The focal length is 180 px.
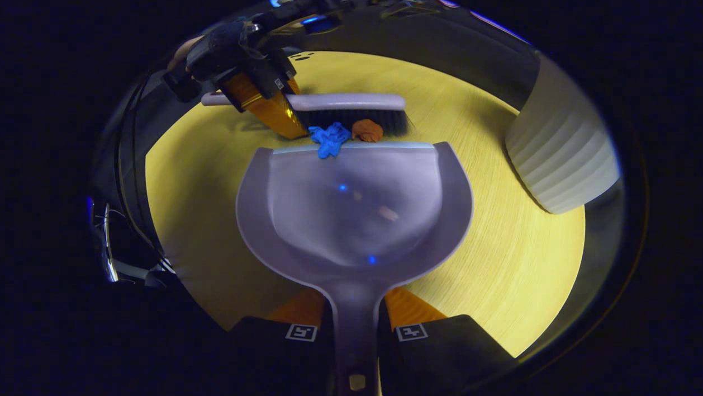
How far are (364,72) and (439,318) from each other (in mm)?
456

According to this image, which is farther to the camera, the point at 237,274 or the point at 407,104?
the point at 407,104

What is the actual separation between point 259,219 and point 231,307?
131 millimetres

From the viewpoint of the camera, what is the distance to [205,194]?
0.198 meters

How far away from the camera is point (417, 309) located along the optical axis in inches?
3.20

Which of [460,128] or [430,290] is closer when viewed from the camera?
[430,290]

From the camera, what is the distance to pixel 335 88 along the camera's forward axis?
0.876ft

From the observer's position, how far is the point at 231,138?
0.242 meters

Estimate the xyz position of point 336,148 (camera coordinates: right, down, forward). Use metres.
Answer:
(-0.015, -0.056, 0.173)

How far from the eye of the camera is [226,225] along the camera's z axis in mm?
174

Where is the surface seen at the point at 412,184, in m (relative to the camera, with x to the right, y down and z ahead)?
(0.057, -0.015, 0.162)

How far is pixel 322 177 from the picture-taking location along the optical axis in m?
0.172

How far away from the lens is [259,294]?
13.9 cm

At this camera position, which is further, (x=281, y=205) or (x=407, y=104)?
(x=407, y=104)

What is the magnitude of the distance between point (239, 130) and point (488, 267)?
1.368ft

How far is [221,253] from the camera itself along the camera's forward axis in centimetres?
15.9

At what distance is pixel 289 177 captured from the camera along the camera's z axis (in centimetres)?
17.5

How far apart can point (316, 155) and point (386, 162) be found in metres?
0.071

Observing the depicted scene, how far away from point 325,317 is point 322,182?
0.132m

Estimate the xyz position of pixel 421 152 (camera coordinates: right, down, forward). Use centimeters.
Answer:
(7.0, -5.3, 16.6)

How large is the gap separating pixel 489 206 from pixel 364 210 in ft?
0.470
